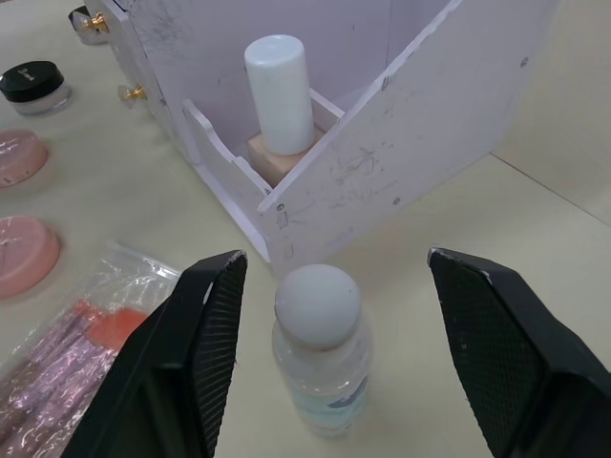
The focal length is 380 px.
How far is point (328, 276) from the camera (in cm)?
10.1
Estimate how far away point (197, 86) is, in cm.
23.0
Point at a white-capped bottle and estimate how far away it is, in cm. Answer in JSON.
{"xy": [321, 339], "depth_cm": 9.4}
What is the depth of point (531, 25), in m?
0.190
